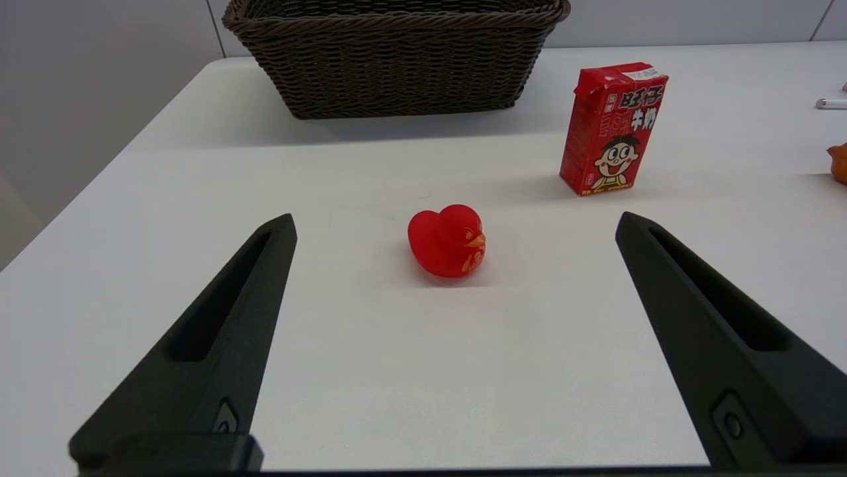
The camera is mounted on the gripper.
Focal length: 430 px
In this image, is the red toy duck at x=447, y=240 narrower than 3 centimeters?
no
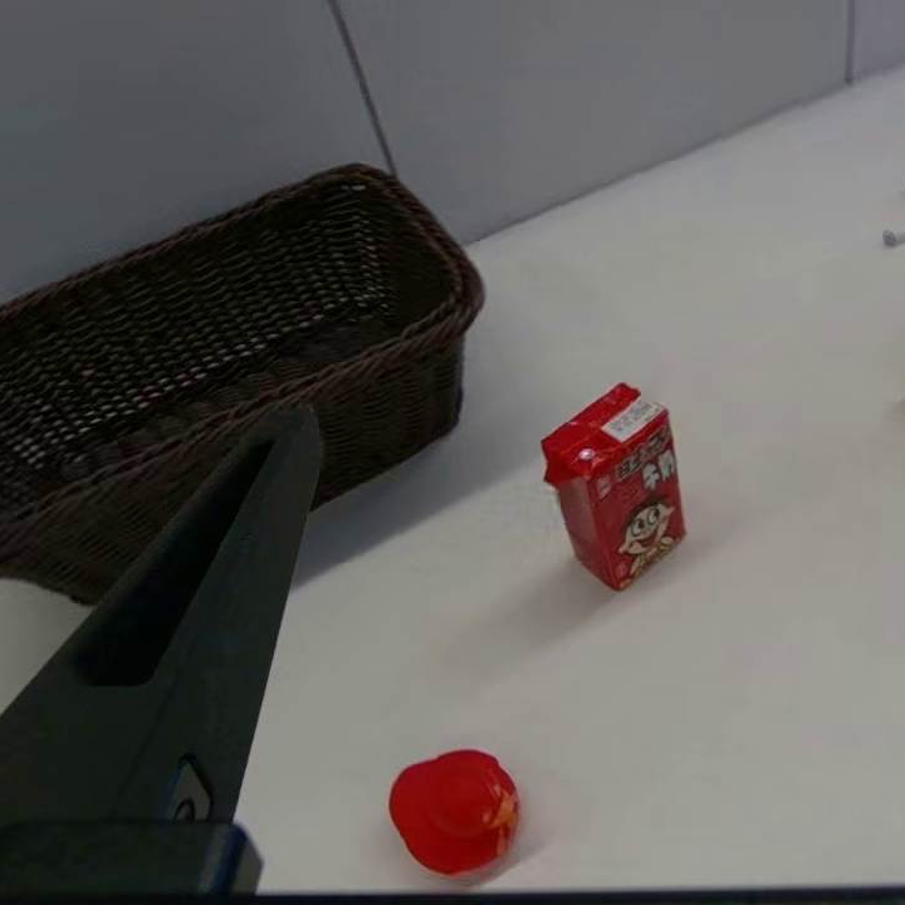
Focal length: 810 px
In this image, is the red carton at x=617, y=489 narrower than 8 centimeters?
yes
